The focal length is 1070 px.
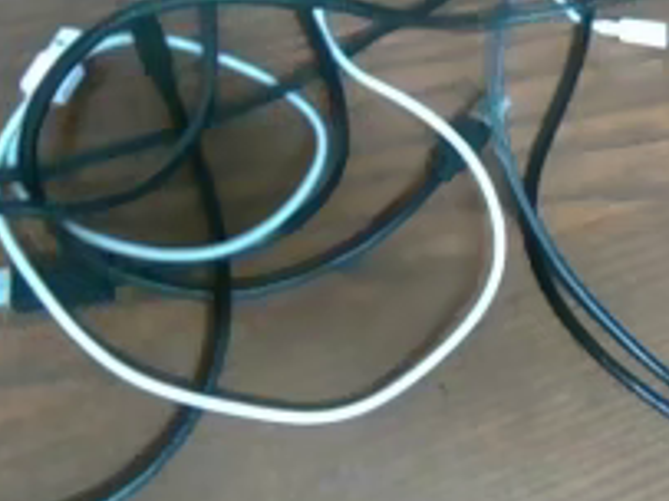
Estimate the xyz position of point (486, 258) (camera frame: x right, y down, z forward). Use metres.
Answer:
(0.050, 0.003, 0.350)

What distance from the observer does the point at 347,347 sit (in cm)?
33.8

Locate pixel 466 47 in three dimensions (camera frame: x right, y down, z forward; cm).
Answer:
(4.7, -7.1, 37.8)

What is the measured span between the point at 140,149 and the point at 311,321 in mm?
76

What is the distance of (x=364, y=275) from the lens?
1.137ft

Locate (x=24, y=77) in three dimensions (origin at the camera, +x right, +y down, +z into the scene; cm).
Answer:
(-9.1, -5.3, 36.2)

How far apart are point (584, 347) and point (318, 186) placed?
101 millimetres

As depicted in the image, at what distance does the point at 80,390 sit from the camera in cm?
33.1

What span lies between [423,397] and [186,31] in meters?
0.144

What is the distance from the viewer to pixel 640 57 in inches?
14.99

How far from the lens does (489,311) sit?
0.344 metres

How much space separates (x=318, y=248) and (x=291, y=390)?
0.046 metres

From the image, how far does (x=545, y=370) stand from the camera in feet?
1.109

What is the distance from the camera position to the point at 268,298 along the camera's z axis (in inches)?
13.49

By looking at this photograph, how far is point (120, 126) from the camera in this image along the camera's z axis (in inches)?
14.19

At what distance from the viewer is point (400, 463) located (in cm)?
32.6

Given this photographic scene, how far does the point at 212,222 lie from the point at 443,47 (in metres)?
0.101
